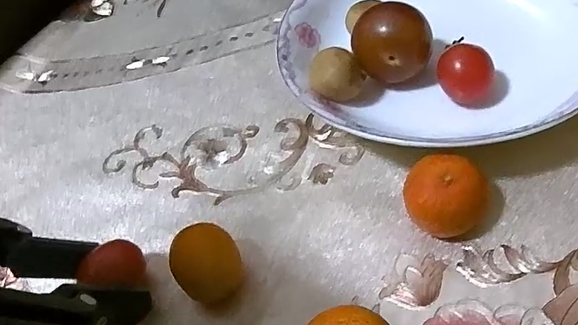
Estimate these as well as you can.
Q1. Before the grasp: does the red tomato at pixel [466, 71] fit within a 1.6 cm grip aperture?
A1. no

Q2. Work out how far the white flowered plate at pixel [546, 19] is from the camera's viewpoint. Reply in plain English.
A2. The white flowered plate at pixel [546, 19] appears at a camera distance of 27.3 cm.

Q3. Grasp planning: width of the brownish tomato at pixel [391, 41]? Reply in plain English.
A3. To fit around the brownish tomato at pixel [391, 41], the fingers should spread 3.9 cm.

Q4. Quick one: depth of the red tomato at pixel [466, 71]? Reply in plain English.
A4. Relative to the camera, the red tomato at pixel [466, 71] sits at a depth of 23.7 cm.

